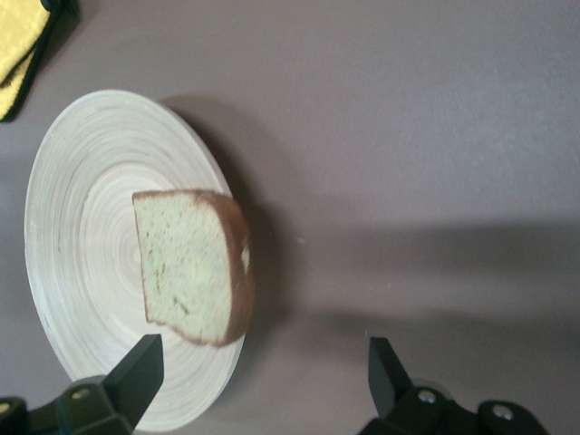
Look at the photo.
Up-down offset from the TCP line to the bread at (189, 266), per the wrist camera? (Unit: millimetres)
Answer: 16 millimetres up
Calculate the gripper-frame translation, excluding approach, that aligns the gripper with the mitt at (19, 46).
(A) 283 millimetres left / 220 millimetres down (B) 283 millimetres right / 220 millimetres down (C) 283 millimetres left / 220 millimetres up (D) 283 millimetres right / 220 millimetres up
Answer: (C) 283 millimetres left / 220 millimetres up
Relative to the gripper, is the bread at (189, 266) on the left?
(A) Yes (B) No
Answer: (A) Yes
